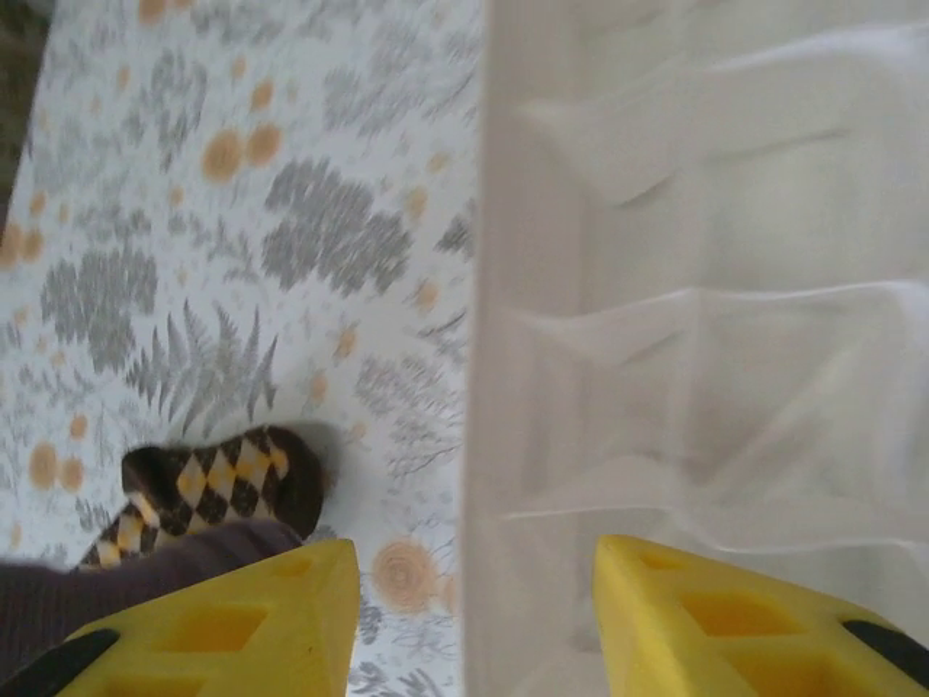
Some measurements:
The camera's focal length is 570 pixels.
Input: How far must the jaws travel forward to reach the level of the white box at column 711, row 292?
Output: 0.19 metres ahead.
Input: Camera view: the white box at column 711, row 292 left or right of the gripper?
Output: Right!
